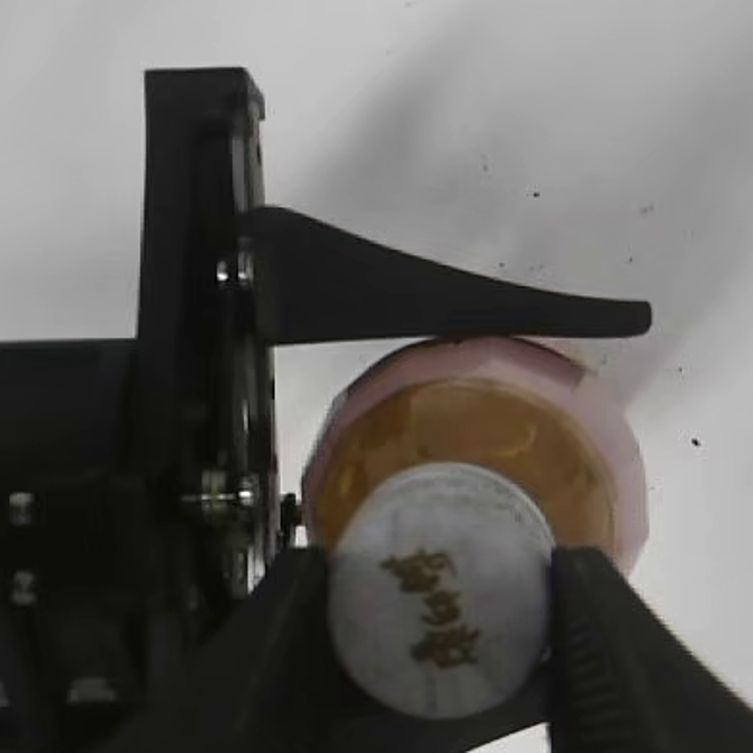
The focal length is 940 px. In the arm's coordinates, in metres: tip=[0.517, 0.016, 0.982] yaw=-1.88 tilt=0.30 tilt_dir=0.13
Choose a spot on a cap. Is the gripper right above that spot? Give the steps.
Cap: pixel (444, 615)
Spot straight below the gripper: (443, 623)
Offset right in the image ≈ 0.002 m
Offset up in the image ≈ 0.008 m
Image right, in the arm's axes = (cos(yaw), sin(yaw)) = (cos(-1.88), sin(-1.88)) = (-0.304, -0.953)
Image up, in the arm's axes = (-sin(yaw), cos(yaw)) = (0.953, -0.304)
Move = offset right · image right + offset up · image up = 0.002 · (-0.304, -0.953) + 0.008 · (0.953, -0.304) = (0.007, -0.004) m
New position = tip + move = (0.517, 0.016) + (0.007, -0.004) = (0.524, 0.012) m
Distance to move = √(0.007² + (-0.004)²) = 0.008 m
Lined up (within 0.02 m)? 0.008 < 0.02, so yes
